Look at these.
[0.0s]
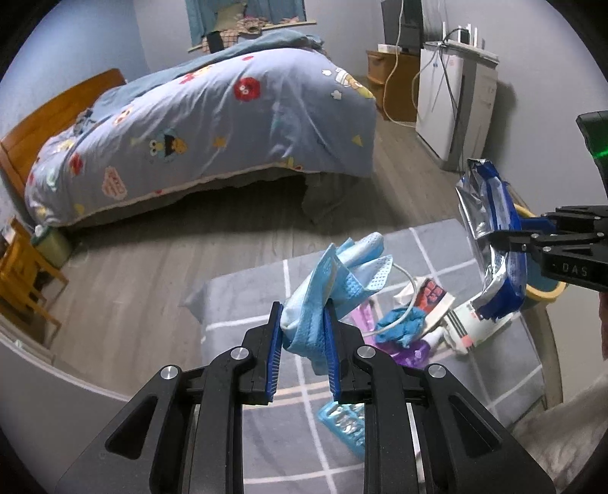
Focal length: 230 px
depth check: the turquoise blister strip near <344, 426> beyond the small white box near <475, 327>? no
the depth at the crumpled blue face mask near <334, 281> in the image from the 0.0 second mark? about 12.0 centimetres
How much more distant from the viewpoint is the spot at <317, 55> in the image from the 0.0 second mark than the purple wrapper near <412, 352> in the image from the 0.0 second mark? about 27.6 centimetres
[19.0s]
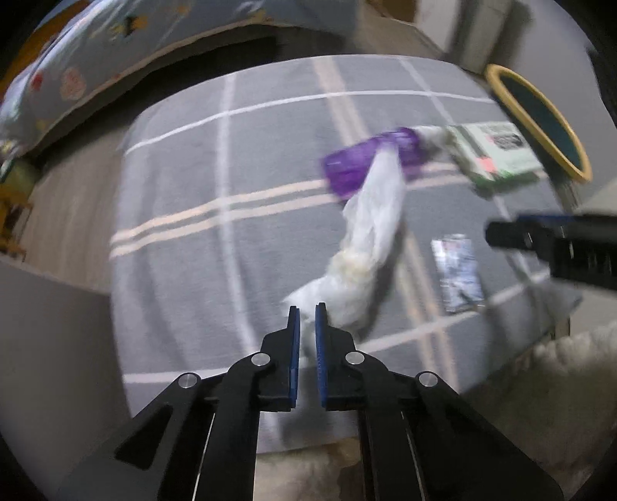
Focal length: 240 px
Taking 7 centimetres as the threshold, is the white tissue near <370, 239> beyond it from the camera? yes
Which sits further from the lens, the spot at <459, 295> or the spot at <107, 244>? the spot at <107, 244>
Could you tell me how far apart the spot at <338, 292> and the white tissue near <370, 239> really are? about 3.5 centimetres
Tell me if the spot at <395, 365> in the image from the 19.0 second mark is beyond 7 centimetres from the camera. yes
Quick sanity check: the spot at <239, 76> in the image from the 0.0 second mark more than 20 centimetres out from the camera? yes
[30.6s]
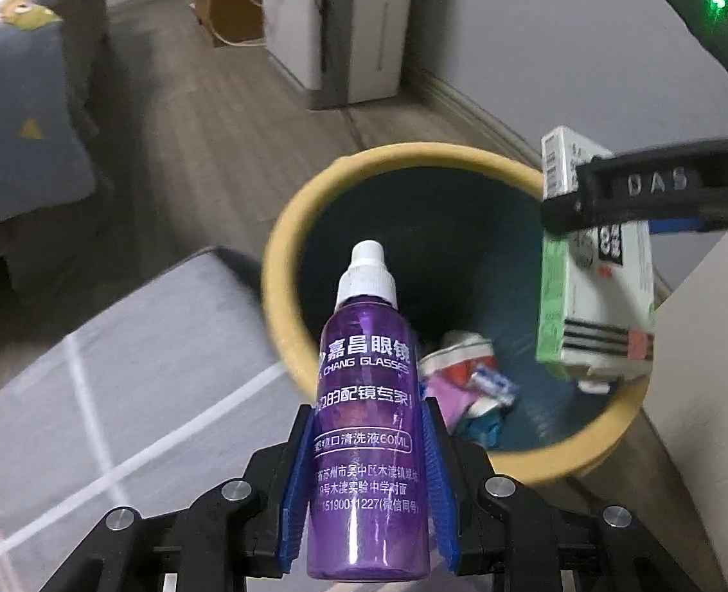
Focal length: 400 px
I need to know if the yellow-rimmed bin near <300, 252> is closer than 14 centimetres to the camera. no
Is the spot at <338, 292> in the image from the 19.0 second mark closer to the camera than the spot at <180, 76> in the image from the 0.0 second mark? yes
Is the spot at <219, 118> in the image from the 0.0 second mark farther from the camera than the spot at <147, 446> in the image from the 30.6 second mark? yes
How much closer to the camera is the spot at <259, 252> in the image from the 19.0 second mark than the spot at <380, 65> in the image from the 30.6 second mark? 64.7 centimetres
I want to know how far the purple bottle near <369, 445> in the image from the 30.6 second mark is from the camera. about 9.6 centimetres
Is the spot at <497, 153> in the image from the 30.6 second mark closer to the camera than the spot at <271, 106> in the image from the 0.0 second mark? no
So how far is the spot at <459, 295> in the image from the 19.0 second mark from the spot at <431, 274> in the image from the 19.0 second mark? about 2.8 centimetres
